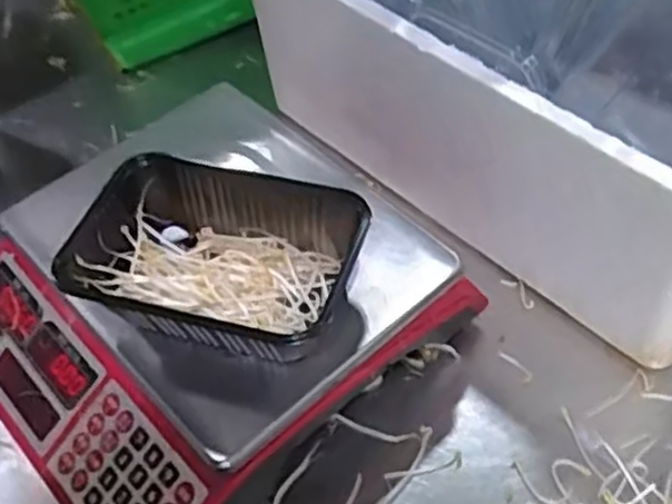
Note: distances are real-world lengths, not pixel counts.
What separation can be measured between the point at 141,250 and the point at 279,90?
0.299 meters

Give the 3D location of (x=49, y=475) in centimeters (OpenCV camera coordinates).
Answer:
(-19.9, 15.7, 58.1)

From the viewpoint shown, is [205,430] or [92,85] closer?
[205,430]

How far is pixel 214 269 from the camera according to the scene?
54.8cm

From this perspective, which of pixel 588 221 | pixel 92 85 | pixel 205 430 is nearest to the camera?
pixel 205 430

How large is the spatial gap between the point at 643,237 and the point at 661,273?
2.8 centimetres

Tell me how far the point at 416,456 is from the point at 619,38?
0.336 m

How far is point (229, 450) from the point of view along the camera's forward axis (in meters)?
0.503

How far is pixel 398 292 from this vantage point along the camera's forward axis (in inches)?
22.03

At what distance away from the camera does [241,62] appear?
89.7 cm

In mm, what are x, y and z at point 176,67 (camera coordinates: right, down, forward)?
(-176, -206, 908)

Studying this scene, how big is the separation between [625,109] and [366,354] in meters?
0.251

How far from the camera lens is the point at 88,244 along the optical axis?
54.0cm

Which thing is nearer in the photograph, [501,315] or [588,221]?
[588,221]

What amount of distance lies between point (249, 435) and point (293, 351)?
0.197 ft

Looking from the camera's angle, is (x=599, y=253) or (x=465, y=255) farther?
(x=465, y=255)

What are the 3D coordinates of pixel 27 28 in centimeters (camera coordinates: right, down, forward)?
(-40.4, -29.6, 109.8)

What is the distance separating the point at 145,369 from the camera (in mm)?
545

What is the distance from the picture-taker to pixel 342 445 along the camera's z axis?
0.610 m

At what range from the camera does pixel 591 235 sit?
58.0cm

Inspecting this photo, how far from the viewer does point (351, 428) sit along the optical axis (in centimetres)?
61.0

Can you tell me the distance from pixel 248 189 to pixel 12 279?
22.4 cm

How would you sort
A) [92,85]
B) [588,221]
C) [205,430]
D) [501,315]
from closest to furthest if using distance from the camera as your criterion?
[205,430]
[588,221]
[501,315]
[92,85]
